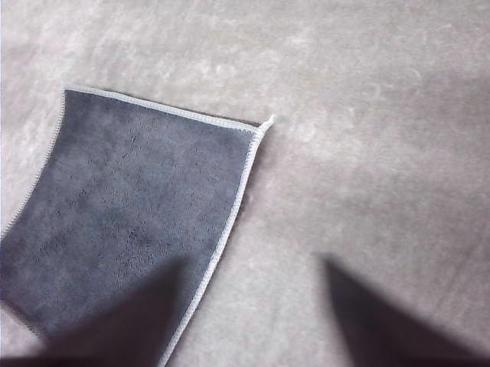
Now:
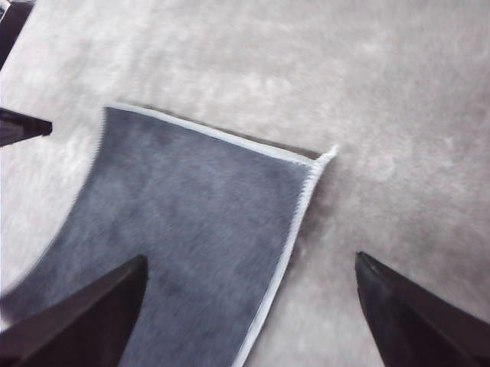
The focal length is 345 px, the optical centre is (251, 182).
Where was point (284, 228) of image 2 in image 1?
[236, 182]
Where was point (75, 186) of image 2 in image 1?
[36, 166]
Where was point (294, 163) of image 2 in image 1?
[242, 130]
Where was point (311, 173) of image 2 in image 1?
[255, 137]
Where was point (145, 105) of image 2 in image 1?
[104, 88]
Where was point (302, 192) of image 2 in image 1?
[249, 151]
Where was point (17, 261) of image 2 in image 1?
out of view
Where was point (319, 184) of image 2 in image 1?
[262, 147]
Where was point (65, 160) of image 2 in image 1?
[22, 143]
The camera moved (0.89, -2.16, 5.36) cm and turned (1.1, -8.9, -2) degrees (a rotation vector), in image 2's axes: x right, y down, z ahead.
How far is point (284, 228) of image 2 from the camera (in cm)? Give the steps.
Match in image 1: (236, 182)
Lens distortion: small
Without the rotation = (236, 182) rotated by (-1.1, 8.9, 2) degrees = (290, 189)
Disparity in y = 189 - 228 = -39 px
Pixels from centre = 189 - 182 = 7 px
Depth = (focal length * move down - pixels from centre * move ahead) / disparity = (345 * (-2.16) - 7 * 5.36) / (-39) = (-745.2 - 37.52) / (-39) = -782.72 / (-39) = 20.1 cm
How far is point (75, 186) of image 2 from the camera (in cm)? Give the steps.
Match in image 1: (36, 166)
Lens distortion: small
Without the rotation = (36, 166) rotated by (-1.1, 8.9, 2) degrees = (105, 168)
Disparity in x = 105 - 75 = 30 px
Pixels from centre = 105 - 251 = -146 px
Depth = (focal length * move right - pixels from centre * move ahead) / disparity = (345 * 0.89 - (-146) * 5.36) / 30 = (307.05 - (-782.56)) / 30 = 1089.61 / 30 = 36.3 cm
